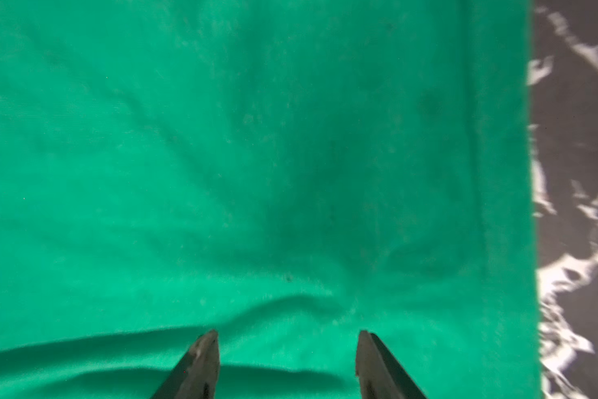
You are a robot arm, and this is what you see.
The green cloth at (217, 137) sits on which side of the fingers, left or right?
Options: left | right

left

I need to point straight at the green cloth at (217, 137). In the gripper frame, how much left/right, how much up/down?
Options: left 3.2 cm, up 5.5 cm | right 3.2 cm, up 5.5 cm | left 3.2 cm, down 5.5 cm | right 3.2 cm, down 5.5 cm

left 3.2 cm, up 5.5 cm

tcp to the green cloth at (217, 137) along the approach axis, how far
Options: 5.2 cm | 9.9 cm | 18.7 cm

5.2 cm

